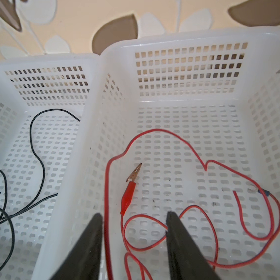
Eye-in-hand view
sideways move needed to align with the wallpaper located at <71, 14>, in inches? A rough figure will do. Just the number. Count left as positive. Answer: 4
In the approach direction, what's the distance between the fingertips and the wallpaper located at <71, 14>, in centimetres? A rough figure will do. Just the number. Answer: 27
